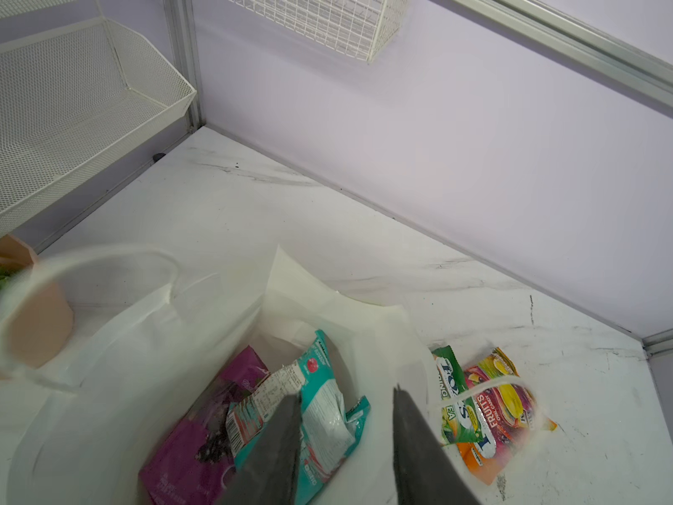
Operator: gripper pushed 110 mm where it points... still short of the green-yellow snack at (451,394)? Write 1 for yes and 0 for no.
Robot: 1
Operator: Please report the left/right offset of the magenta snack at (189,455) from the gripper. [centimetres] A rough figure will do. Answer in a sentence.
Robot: The side offset from the fingertips to the magenta snack at (189,455) works out to 15 cm to the left.
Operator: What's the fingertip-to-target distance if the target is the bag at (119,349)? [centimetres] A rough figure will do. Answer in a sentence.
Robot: The gap between the jaw tips and the bag at (119,349) is about 16 cm.
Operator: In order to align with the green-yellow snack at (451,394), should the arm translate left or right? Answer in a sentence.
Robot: To bring the tool in line with the green-yellow snack at (451,394), nudge it right.
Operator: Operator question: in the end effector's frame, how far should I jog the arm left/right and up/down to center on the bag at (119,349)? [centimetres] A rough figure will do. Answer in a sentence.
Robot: The in-plane displacement from the gripper axis to the bag at (119,349) amounts to 14 cm to the left and 4 cm down.
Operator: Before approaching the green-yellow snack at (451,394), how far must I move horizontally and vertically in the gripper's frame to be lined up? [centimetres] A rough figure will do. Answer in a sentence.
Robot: To line the gripper up with the green-yellow snack at (451,394) in its own frame, it should move 16 cm to the right and 29 cm down.
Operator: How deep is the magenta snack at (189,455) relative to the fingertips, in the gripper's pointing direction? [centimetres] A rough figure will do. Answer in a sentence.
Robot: In the gripper's forward direction, the gap from the tips to the magenta snack at (189,455) measures 10 cm.
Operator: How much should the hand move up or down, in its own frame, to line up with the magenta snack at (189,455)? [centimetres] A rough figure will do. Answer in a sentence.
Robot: The up/down offset of the magenta snack at (189,455) from the tool axis, in the end effector's frame, is 21 cm down.
